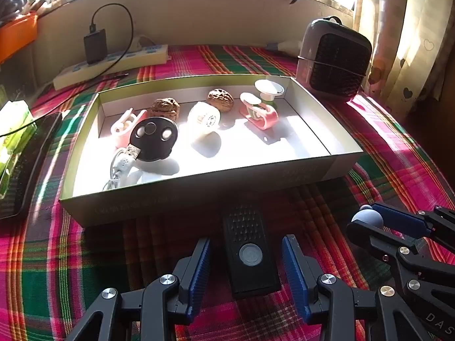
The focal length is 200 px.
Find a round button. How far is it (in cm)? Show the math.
Pixel: (249, 252)
Edges: (247, 243), (254, 266)
Apparent size = √((254 - 247)² + (266 - 243)²) = 24 px
True size ≈ 1.3 cm
Distance from the camera = focal length · true size / apparent size = 200 · 1.3 / 24 = 10.8 cm
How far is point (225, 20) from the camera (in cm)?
38.2
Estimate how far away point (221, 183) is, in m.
0.129
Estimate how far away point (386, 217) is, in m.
0.137
